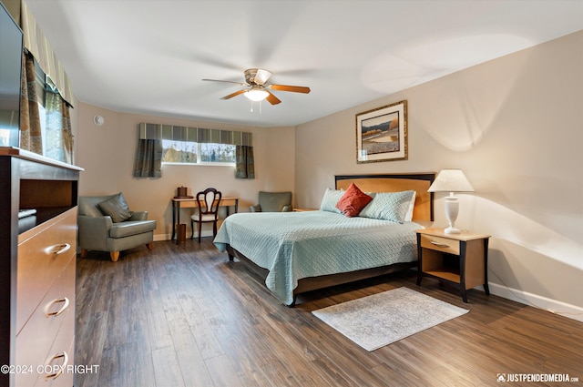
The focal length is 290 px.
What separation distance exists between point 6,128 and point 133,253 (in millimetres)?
3727

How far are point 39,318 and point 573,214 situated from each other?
139 inches

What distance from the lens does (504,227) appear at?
2900 millimetres

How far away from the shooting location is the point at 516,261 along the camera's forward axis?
2.80 metres

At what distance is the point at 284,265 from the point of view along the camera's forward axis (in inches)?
102

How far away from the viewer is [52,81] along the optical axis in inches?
111

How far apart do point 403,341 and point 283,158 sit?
486 centimetres

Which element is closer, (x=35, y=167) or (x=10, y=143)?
(x=35, y=167)

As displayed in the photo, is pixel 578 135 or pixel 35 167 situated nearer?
pixel 35 167

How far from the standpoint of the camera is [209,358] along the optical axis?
6.04 ft

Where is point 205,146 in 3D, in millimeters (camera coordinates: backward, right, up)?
(-5914, -1766, 972)

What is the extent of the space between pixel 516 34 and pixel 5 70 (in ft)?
11.3

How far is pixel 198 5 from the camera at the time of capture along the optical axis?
2.07m

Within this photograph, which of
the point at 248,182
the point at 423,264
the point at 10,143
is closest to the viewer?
the point at 10,143

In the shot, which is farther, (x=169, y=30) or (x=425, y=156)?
(x=425, y=156)

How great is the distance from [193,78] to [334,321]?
3054 millimetres

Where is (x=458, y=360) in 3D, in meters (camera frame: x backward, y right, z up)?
(-1.83, 1.06, -1.06)

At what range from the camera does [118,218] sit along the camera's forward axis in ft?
14.6

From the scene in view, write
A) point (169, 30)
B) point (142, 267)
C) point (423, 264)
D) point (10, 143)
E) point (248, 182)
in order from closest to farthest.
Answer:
point (10, 143)
point (169, 30)
point (423, 264)
point (142, 267)
point (248, 182)

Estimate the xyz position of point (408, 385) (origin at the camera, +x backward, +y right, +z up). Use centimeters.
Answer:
(-160, 65, -106)

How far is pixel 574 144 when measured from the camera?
2.43 metres

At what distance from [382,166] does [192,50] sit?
9.57 feet

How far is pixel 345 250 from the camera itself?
2.85 meters
